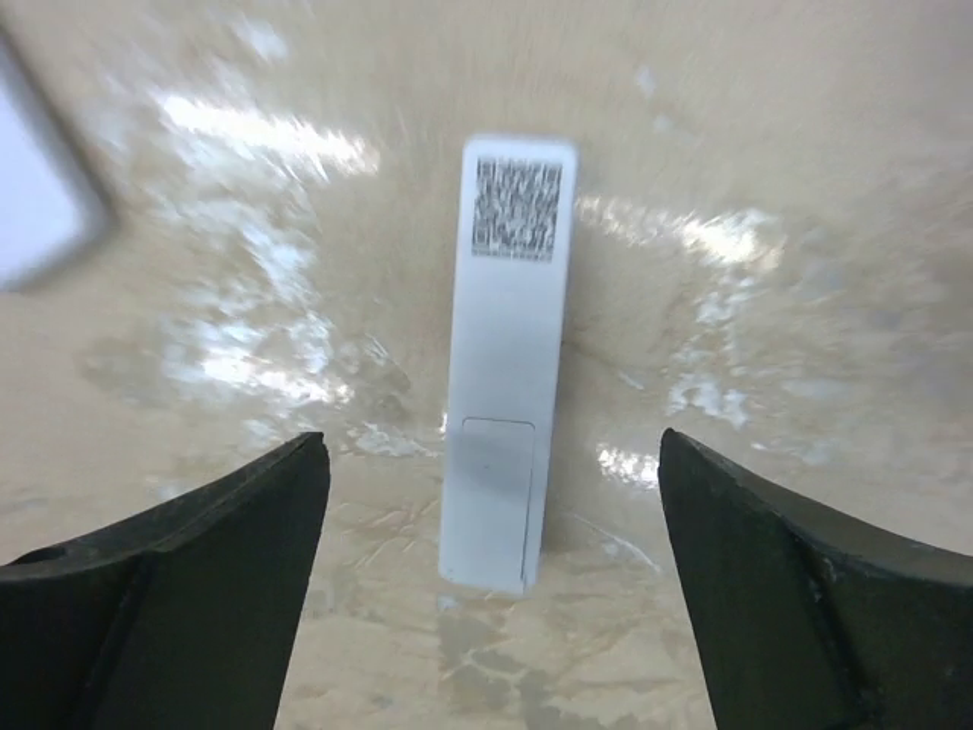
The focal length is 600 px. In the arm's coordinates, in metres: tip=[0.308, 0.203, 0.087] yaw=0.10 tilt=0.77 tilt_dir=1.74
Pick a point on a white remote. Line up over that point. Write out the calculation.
White remote: pixel (519, 181)
Where the gripper would land: (501, 422)
Gap right in the picture ≈ 0.006 m
Gap up in the picture ≈ 0.070 m
Picture right, in the arm's axes = (cos(yaw), sin(yaw)) = (cos(0.10), sin(0.10)) = (0.995, 0.100)
Picture up, in the arm's axes = (-sin(yaw), cos(yaw)) = (-0.100, 0.995)
Move = gap right * picture right + gap up * picture up = 0.006 * (0.995, 0.100) + 0.070 * (-0.100, 0.995) = (-0.001, 0.070) m
Goal = tip + move = (0.308, 0.203) + (-0.001, 0.070) = (0.307, 0.273) m
Distance to move = sqrt((-0.001)^2 + 0.070^2) = 0.070 m
Lined up already (within 0.02 m)? 0.070 >= 0.02, so no
